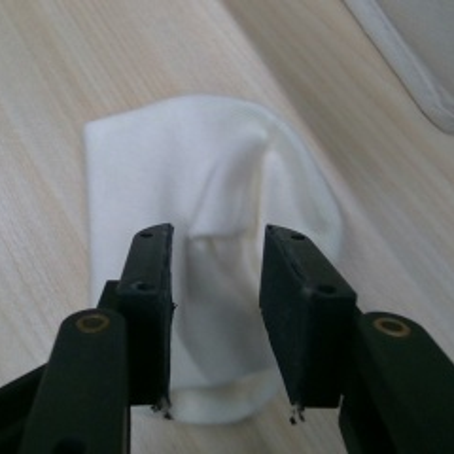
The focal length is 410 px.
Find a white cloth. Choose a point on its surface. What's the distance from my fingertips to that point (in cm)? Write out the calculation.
Where the fingertips would meet: pixel (209, 251), depth ~ 11.2 cm
White cloth: pixel (201, 165), depth ~ 11.7 cm
Ahead = object depth - fingertip depth = 11.7 - 11.2 = 0.5 cm
Right of the fingertips ~ -0.2 cm
Down from the fingertips ~ -2.4 cm
Distance = sqrt(ahead**2 + right**2 + down**2) = sqrt(0.5**2 + (-0.2)**2 + (-2.4)**2) = 2.5 cm
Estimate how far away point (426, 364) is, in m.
0.058
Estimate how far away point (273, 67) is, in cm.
14.9
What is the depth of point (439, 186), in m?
0.139
